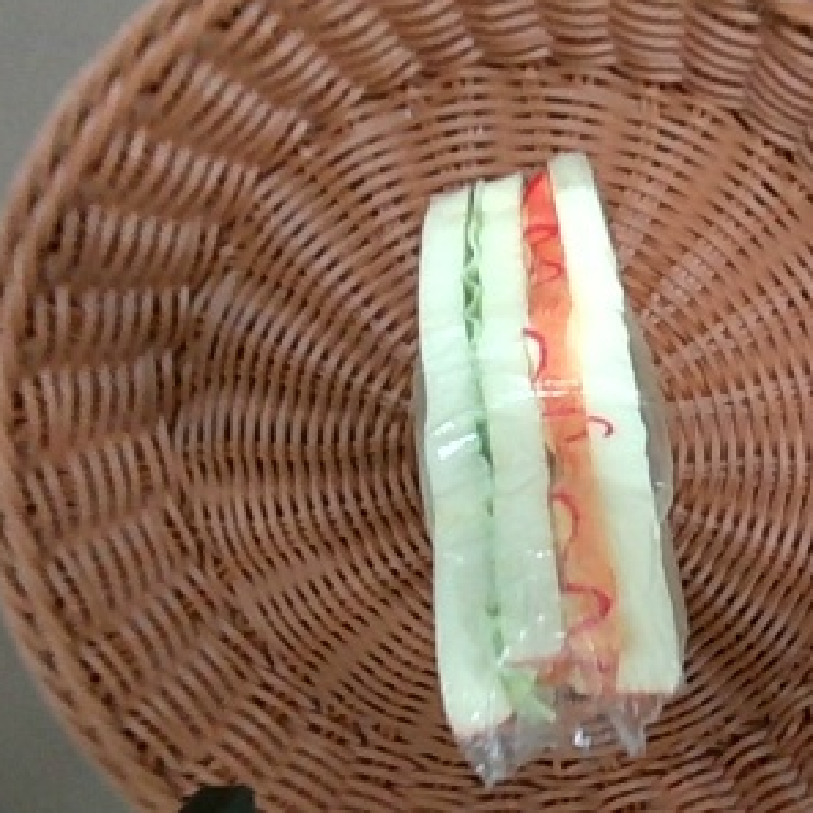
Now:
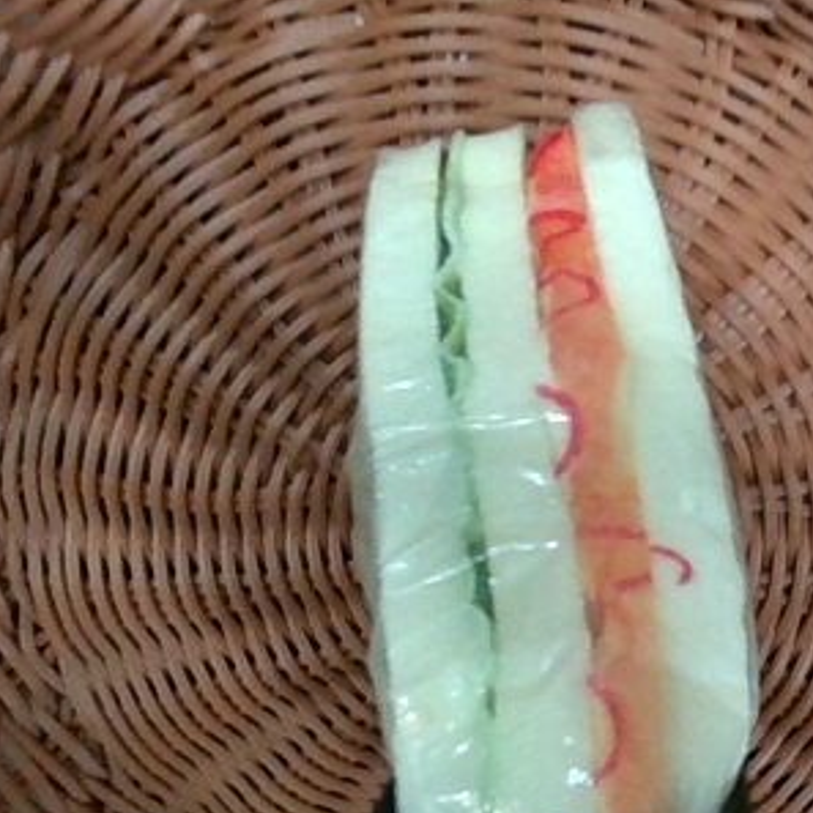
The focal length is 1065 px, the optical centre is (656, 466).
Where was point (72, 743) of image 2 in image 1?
[246, 643]
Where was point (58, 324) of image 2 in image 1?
[222, 340]
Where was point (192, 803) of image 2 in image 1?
[334, 680]
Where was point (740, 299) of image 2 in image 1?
[682, 268]
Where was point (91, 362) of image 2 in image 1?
[246, 363]
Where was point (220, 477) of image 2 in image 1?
[340, 433]
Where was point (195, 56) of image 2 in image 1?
[302, 149]
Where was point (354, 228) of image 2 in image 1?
[417, 249]
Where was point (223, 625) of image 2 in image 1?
[348, 541]
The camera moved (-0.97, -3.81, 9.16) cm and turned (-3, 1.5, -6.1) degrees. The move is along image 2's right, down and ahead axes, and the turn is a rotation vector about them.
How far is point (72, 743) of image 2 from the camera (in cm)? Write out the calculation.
Same point in image 1: (246, 643)
Lens distortion: small
With the camera's turn undone = (246, 643) rotated by (3, -1.5, 6.1) degrees = (203, 542)
Shift in y = 542 − 743 = -201 px
Pixels from centre = 542 − 466 = 76 px
Depth = (focal length × move down − pixels from centre × move ahead) ÷ shift = (1065 × (-3.81) − 76 × 9.16) ÷ (-201) = (-4057.65 − 696.16) ÷ (-201) = -4753.81 ÷ (-201) = 23.7 cm
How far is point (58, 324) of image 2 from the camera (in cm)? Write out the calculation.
Same point in image 1: (222, 340)
Lens distortion: small
With the camera's turn undone = (222, 340) rotated by (3, -1.5, 6.1) degrees = (204, 233)
Shift in x = 204 − 58 = 146 px
Pixels from centre = 204 − 656 = -452 px
Depth = (focal length × move right − pixels from centre × move ahead) ÷ shift = (1065 × (-0.97) − (-452) × 9.16) ÷ 146 = (-1033.05 − (-4140.32)) ÷ 146 = 3107.27 ÷ 146 = 21.3 cm
